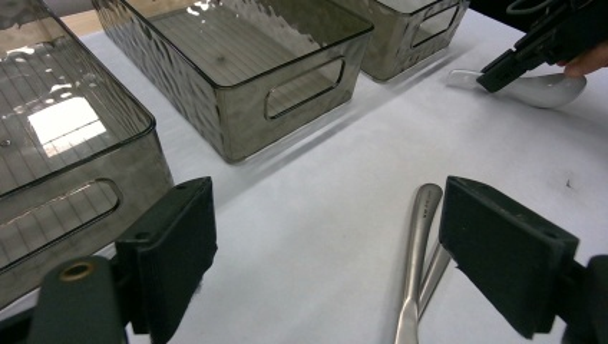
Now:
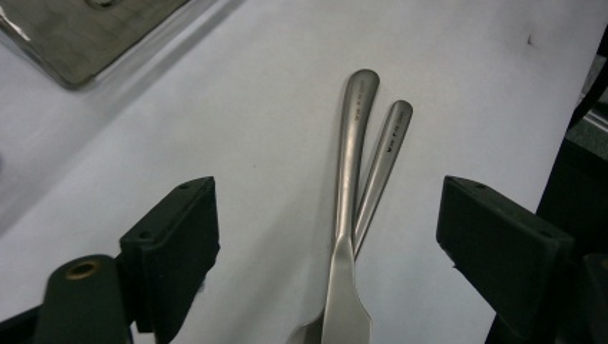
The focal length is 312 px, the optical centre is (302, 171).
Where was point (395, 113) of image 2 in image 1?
hidden
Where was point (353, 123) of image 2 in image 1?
[421, 219]
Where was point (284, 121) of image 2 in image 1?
[369, 209]
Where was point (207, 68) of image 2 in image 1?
[318, 164]
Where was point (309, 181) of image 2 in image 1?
[384, 255]
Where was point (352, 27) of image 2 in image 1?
[422, 154]
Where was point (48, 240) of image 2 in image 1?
hidden
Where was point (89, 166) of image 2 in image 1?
[232, 213]
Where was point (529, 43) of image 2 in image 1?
[568, 186]
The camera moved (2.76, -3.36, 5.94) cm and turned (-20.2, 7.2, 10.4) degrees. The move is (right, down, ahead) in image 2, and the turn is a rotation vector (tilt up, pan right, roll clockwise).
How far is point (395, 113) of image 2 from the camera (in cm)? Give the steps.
In image 1: hidden, so can't triangulate
Depth by eye ≈ 18.2 cm
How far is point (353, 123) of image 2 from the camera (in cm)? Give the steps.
In image 1: (421, 219)
Lens distortion: small
Corrected for the turn = (421, 219) rotated by (20.2, -7.2, -10.4) degrees = (376, 90)
Shift in y = 90 - 123 = -33 px
Pixels from centre = 90 - 171 = -81 px
Depth = (focal length × move down - pixels from centre × move ahead) / shift = (312 × (-3.36) - (-81) × 5.94) / (-33) = (-1048.32 - (-481.14)) / (-33) = -567.18 / (-33) = 17.2 cm
